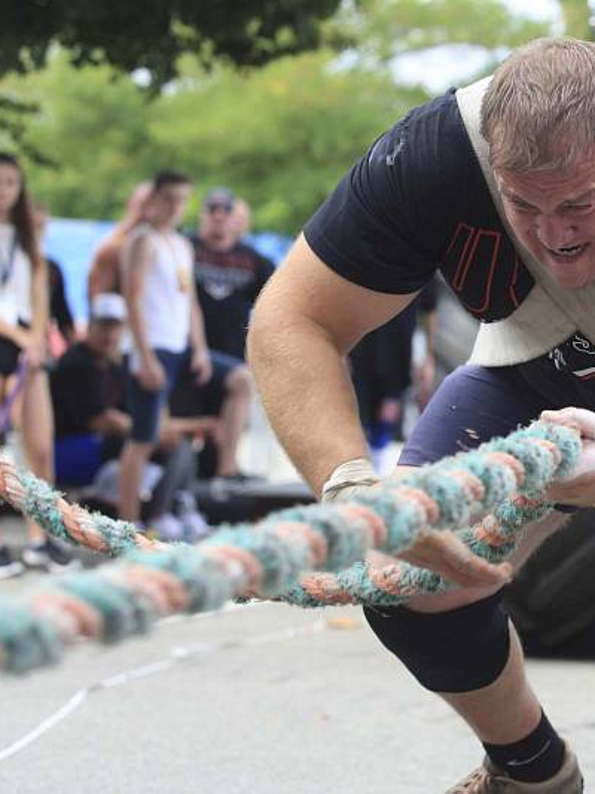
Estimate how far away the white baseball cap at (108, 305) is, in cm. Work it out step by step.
Edge pixels: (89, 308), (126, 308)
Actual span ~ 18.2 cm
Apparent span = 126 - 89 = 37 px
Focal length ~ 1890 px
Depth = focal length * actual span / apparent span = 1890 * 18.2 / 37 = 929.7 cm
